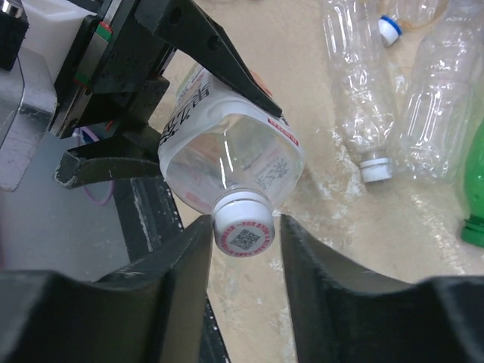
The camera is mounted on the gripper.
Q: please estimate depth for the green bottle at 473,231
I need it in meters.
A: 0.272 m.
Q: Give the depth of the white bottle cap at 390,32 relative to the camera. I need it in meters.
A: 0.331 m.
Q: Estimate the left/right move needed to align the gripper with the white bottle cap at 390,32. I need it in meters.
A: Right by 0.162 m.
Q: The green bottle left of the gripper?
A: No.
